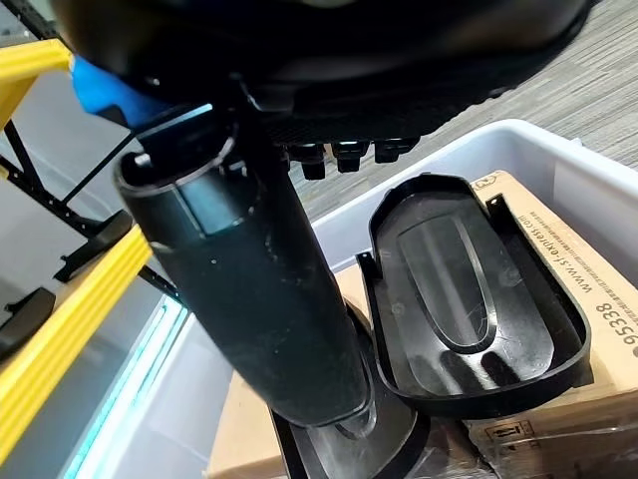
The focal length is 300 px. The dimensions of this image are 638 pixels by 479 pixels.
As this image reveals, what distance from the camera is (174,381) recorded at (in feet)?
1.253

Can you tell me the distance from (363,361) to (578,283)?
22.5 cm

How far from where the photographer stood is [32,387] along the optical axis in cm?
38.7

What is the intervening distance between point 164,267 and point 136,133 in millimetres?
25

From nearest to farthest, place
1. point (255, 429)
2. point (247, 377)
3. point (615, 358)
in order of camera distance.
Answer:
point (247, 377) < point (615, 358) < point (255, 429)

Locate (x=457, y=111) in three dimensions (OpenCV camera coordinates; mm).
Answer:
(30, -29, 65)

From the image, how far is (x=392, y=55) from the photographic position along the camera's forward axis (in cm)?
5.0

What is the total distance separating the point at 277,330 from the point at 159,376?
0.387 metres

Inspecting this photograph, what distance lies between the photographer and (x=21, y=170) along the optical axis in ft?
2.425

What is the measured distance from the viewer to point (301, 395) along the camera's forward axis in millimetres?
73

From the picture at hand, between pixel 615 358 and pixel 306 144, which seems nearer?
pixel 306 144

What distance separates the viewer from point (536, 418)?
0.622ft

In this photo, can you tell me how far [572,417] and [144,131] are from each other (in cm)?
26.3

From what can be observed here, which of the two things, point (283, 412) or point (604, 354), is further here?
point (604, 354)

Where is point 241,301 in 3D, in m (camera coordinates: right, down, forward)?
(-0.015, 0.011, 0.060)

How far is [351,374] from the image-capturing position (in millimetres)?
76

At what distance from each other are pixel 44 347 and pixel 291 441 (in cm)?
38.2

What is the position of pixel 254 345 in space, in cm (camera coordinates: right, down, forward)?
(-1.3, 2.1, 6.5)

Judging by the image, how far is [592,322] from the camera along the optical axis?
0.201m

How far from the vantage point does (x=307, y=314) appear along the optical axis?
6.5 centimetres

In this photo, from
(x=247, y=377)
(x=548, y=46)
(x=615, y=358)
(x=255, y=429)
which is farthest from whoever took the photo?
(x=255, y=429)

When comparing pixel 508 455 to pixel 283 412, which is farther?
pixel 508 455
